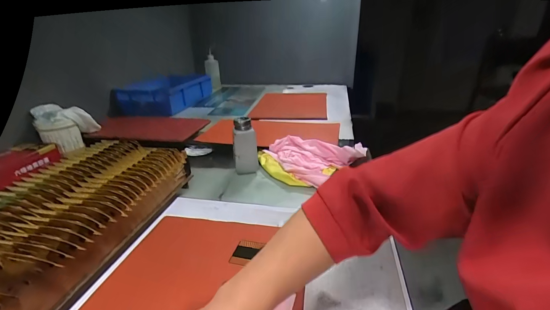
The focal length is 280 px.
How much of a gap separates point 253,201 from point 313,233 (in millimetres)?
275

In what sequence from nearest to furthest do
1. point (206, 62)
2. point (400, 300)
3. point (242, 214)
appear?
point (400, 300), point (242, 214), point (206, 62)

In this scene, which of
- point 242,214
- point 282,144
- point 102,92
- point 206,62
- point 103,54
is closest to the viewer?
point 242,214

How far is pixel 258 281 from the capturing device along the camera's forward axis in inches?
10.42

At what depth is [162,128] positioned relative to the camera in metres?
0.99

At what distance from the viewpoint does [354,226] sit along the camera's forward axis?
0.28 meters

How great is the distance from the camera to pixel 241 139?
0.63 m

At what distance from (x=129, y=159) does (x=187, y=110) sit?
650mm

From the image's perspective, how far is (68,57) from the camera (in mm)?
968

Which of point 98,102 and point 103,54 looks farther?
point 98,102

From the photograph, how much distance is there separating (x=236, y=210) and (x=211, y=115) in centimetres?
61.7

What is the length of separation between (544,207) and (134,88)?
1167mm

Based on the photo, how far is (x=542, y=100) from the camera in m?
0.17

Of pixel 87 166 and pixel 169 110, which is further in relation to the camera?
pixel 169 110

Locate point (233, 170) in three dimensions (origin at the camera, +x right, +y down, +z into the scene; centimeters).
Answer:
(-9.9, 3.7, 66.7)

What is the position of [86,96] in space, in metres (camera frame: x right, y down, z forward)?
(-0.740, -0.232, 1.087)

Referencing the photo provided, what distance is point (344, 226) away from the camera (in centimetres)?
28.4

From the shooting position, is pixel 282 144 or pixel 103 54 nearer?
pixel 282 144

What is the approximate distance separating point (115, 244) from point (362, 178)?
0.36m

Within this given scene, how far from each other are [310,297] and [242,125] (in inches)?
15.34

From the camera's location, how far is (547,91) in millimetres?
170

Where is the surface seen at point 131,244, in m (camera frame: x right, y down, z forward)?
(-0.232, 0.145, 0.446)

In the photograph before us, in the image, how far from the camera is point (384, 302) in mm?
332
